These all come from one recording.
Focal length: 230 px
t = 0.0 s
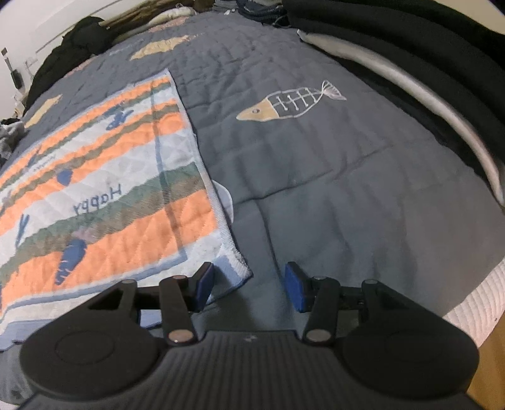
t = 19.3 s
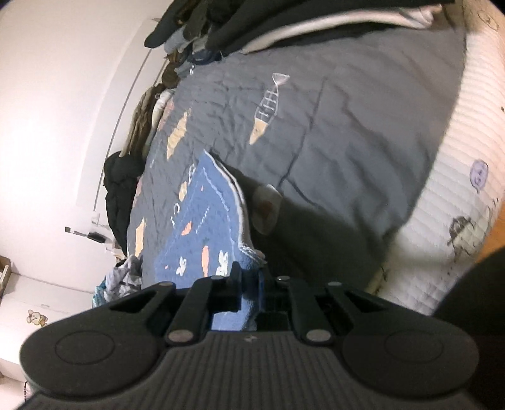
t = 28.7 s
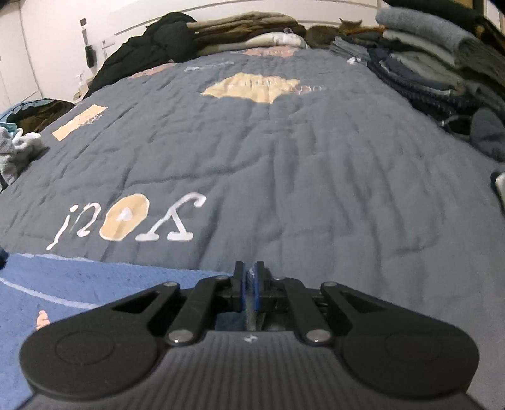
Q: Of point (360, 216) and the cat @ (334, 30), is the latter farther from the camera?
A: Yep
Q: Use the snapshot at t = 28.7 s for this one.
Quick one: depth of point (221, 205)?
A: ~7.8in
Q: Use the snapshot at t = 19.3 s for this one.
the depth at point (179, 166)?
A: ~28.3in
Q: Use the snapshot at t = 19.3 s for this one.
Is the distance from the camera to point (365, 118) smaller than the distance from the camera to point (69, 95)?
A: Yep
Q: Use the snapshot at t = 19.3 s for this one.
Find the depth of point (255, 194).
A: ~13.2in
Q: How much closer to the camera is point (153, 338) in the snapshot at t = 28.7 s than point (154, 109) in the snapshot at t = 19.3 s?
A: 52.6in
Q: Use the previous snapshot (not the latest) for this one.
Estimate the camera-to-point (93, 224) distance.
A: ~73.3in
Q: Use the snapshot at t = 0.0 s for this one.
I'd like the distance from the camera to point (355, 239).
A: ~5.9in
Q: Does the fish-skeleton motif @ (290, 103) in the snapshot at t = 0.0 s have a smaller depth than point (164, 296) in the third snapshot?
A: Nope
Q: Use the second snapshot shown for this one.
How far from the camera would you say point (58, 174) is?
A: ~59.0in
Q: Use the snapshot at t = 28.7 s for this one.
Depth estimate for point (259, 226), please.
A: ~7.0in
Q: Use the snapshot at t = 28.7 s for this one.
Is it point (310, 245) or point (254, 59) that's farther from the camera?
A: Point (254, 59)
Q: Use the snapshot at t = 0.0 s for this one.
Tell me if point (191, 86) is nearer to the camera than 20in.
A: Yep
